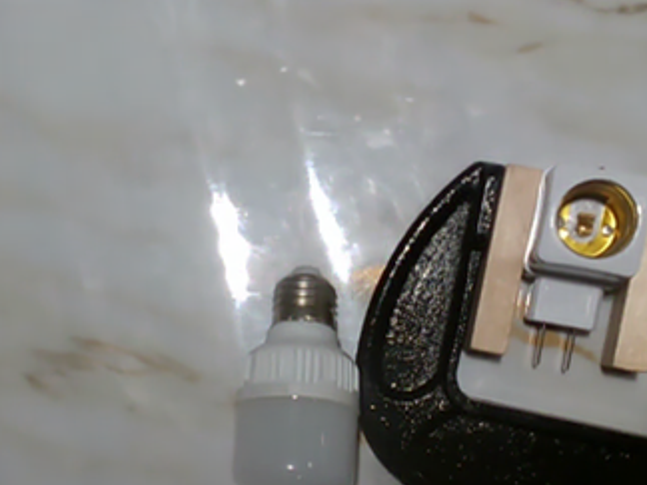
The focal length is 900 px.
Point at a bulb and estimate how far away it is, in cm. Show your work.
Location: (296, 396)
Endpoints: (244, 385), (356, 385)
Apparent span = 356 - 244 = 112 px
Physical span ≈ 4.5 cm
Depth = focal length × physical span / apparent span = 900 × 4.5 / 112 = 36.2 cm
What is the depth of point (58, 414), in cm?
38.6
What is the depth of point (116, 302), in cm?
38.6
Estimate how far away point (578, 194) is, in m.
0.35
